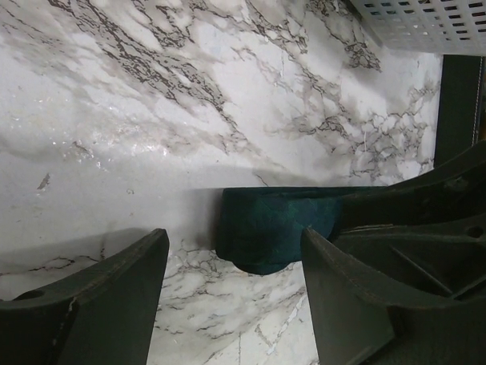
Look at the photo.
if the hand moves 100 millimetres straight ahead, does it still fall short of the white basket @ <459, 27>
yes
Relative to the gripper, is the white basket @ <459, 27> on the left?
no
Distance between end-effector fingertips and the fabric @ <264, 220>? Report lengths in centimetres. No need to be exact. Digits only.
2
